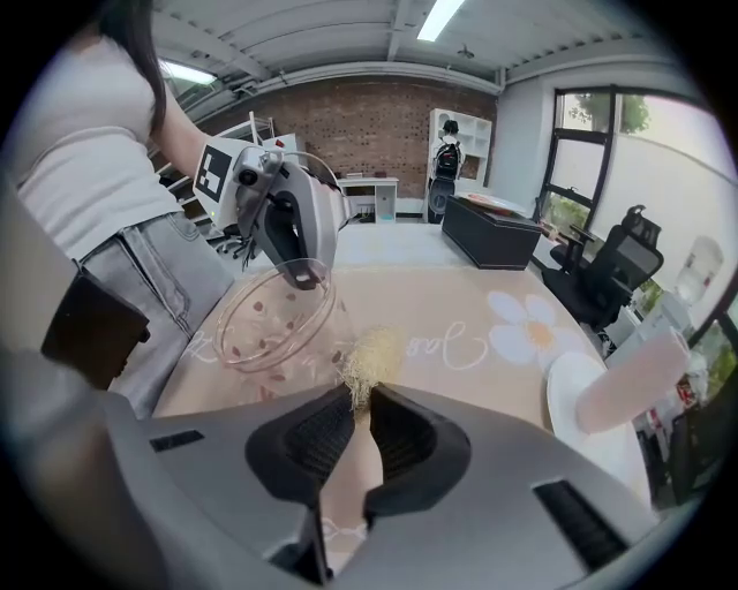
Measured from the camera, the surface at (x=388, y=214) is 281 centimeters away.
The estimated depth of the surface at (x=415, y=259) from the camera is 32 centimeters.
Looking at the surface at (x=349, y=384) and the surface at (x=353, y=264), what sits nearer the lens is the surface at (x=349, y=384).
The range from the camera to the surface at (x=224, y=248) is 234 centimeters.
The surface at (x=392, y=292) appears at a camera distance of 25 centimeters.
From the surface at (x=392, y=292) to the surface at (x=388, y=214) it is 296 centimeters.
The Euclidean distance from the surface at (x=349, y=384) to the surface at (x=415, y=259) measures 28 centimeters.
